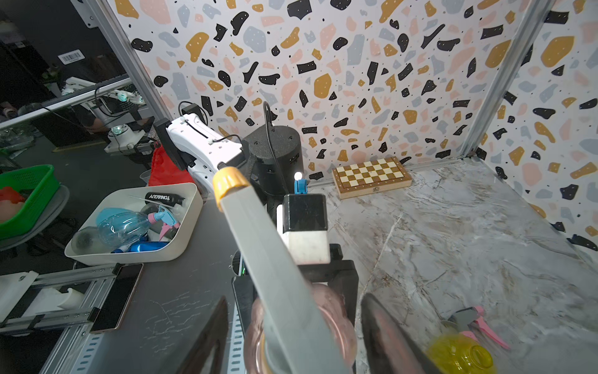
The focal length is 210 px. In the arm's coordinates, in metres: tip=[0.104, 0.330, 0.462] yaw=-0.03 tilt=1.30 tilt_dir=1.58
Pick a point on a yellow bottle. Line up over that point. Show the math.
Yellow bottle: at (460, 356)
Going straight down, the gripper lands at: (296, 305)
Offset right in the picture ≈ 0.218 m
Offset up in the picture ≈ 0.043 m, after correcting for the viewing angle (in raw pixels, the point is below the landing spot)
Picture right, in the arm's axes = (cos(yaw), sin(yaw)) = (cos(-0.03), sin(-0.03)) = (1.000, -0.030)
Picture up, in the arm's axes = (-sin(yaw), cos(yaw)) = (0.030, 1.000)
Move = offset right × picture right + offset up × picture up = 0.218 × (1.000, -0.030) + 0.043 × (0.030, 1.000) = (0.219, 0.036) m
Target = tip + move = (0.104, 0.330) + (0.219, 0.036) = (0.323, 0.366) m
Length of the move = √(0.219² + 0.036²) = 0.222 m
Lined up to begin with (within 0.02 m)? 0.222 ≥ 0.02, so no
